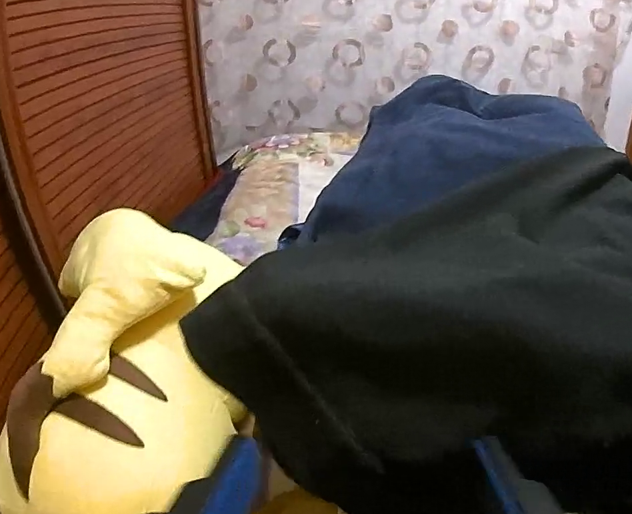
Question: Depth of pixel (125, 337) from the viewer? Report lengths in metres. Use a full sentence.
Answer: The distance between the lens and pixel (125, 337) is 0.335m.

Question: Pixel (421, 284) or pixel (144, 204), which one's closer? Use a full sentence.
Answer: Out of pixel (144, 204) and pixel (421, 284), closest to the camera is pixel (421, 284).

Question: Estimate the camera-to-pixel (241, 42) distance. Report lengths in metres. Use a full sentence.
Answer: From the viewpoint of this photo, pixel (241, 42) is 1.775m away.

